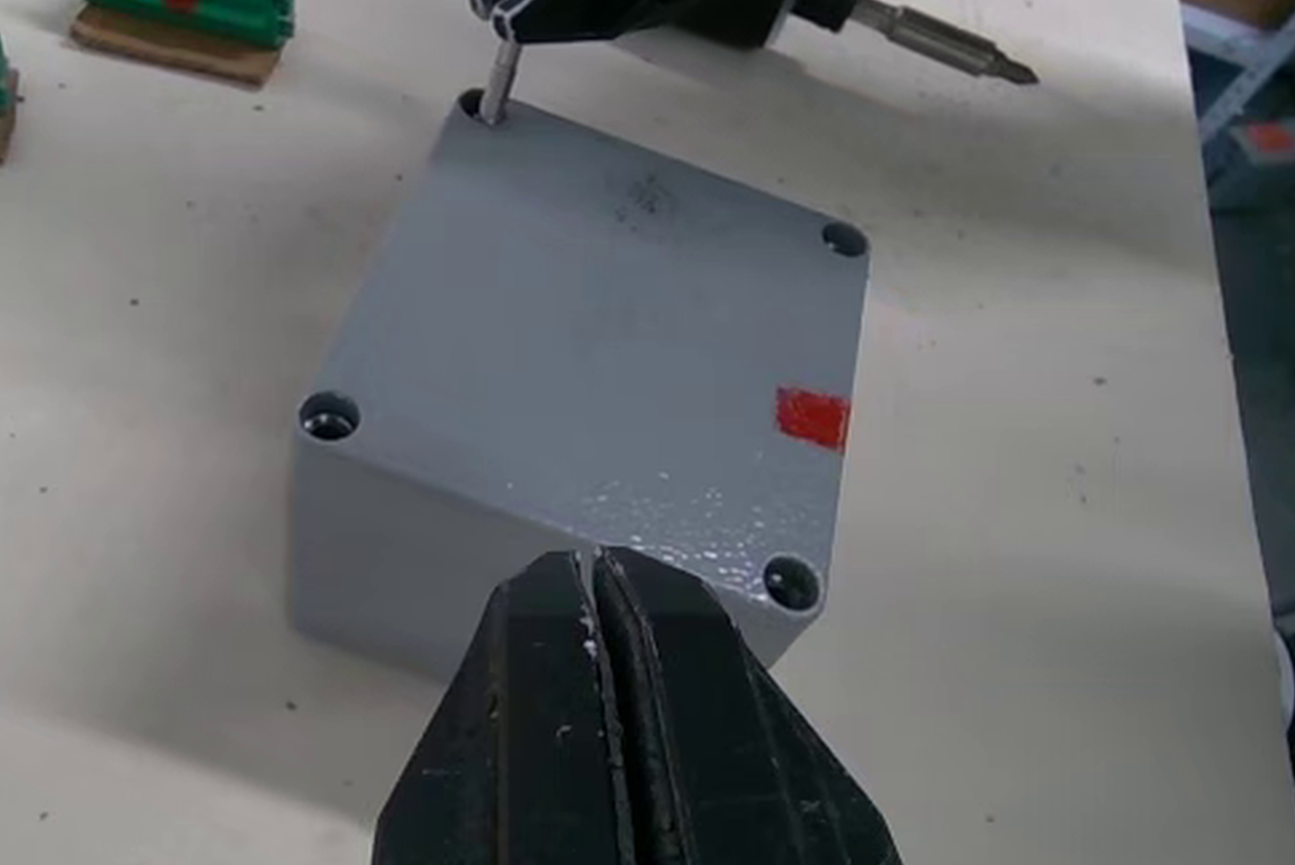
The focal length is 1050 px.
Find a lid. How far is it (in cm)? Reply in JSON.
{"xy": [622, 368], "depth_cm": 14.3}
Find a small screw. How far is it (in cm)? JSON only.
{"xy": [501, 76], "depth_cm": 15.7}
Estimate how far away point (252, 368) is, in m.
0.193
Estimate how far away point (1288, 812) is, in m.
0.190
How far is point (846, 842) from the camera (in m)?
0.063
